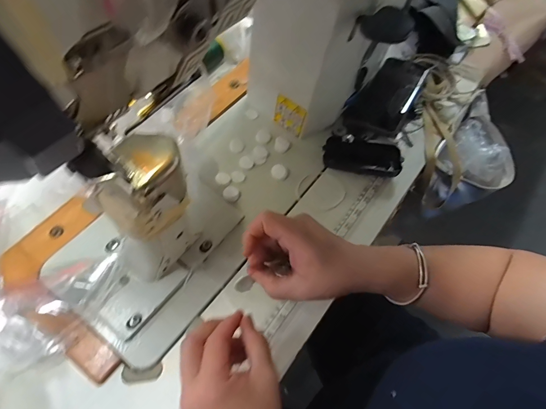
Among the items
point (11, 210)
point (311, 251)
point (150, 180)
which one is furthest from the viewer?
point (11, 210)

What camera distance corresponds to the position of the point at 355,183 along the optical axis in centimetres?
49.7

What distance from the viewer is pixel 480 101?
23.64 inches

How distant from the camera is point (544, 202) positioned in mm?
1645

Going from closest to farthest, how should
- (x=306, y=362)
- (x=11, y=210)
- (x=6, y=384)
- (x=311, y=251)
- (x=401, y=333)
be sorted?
(x=311, y=251) → (x=6, y=384) → (x=11, y=210) → (x=401, y=333) → (x=306, y=362)

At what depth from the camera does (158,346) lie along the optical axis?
1.232ft

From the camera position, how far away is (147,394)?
1.158ft

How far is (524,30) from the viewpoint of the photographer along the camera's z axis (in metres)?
0.72

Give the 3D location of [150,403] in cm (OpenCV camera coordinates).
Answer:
(-12.4, 20.2, 34.9)

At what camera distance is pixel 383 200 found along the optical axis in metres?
0.48

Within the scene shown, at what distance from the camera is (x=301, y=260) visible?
302 millimetres

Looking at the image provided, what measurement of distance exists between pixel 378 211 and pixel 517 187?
1566 millimetres

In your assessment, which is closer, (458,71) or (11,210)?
(11,210)

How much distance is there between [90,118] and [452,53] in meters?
0.64

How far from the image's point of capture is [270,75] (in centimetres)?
48.2

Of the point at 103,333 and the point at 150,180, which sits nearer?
the point at 150,180

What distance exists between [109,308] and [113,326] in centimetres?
2.1

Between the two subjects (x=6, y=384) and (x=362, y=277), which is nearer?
(x=362, y=277)

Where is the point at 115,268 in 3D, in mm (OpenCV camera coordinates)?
(-180, 73, 393)

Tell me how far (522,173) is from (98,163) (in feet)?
6.23

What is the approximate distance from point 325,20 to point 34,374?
18.85 inches

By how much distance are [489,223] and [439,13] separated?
1477mm

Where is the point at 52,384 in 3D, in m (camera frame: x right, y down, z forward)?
(-0.226, 0.185, 0.352)
